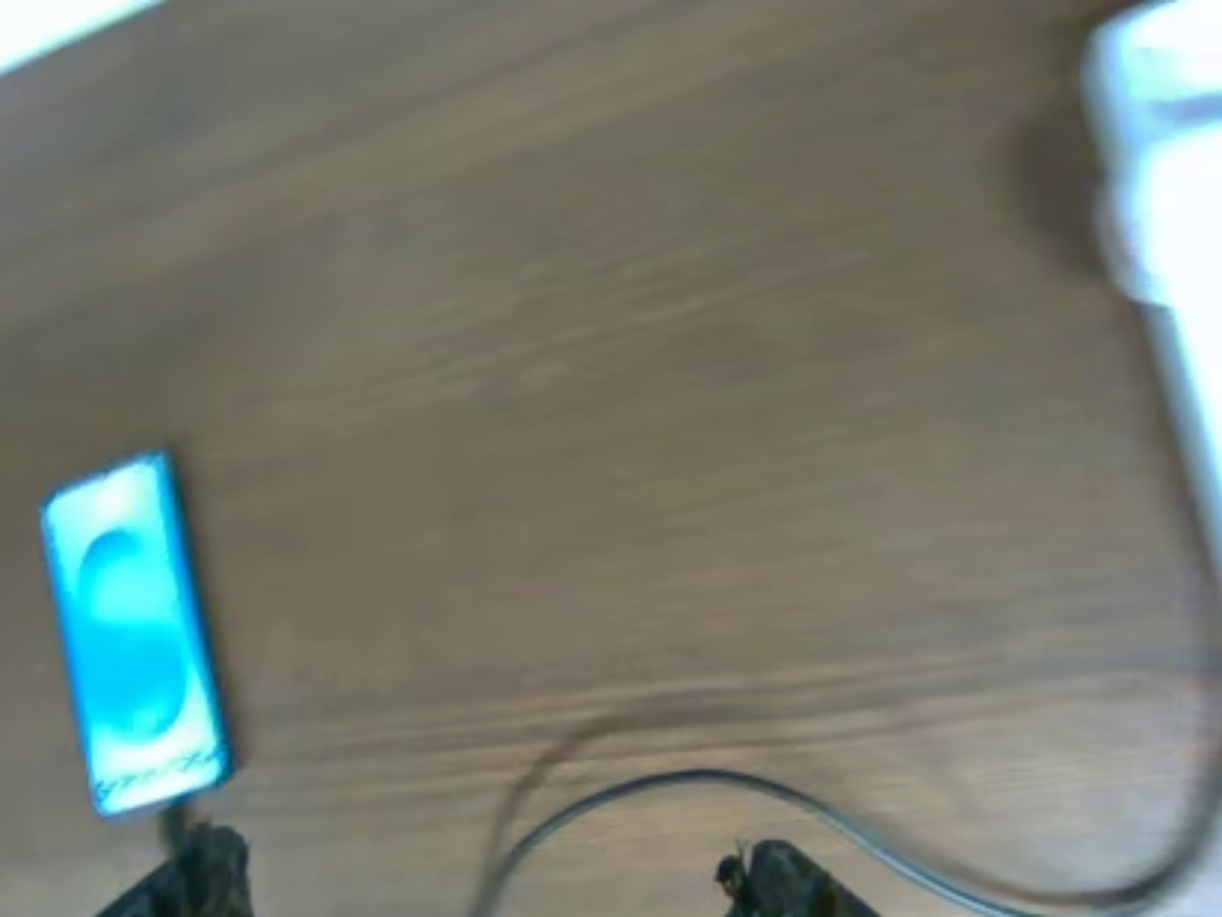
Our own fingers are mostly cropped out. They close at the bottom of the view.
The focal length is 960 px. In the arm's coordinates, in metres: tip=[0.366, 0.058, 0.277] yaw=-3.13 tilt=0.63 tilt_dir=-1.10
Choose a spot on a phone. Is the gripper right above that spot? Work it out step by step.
Phone: pixel (152, 735)
Going straight down, the gripper lands at: (737, 712)
Error right in the image: about -0.257 m
Error up in the image: about -0.016 m
Image right, in the arm's axes = (cos(yaw), sin(yaw)) = (cos(-3.13), sin(-3.13)) = (-1.000, -0.012)
Image up, in the arm's axes = (-sin(yaw), cos(yaw)) = (0.012, -1.000)
Move = error right * image right + error up * image up = -0.257 * (-1.000, -0.012) + (-0.016) * (0.012, -1.000) = (0.257, 0.019) m
Target = tip + move = (0.366, 0.058) + (0.257, 0.019) = (0.623, 0.077) m
Length of the move = sqrt(0.257^2 + 0.019^2) = 0.258 m
Lined up (within 0.02 m)? 0.258 >= 0.02, so no
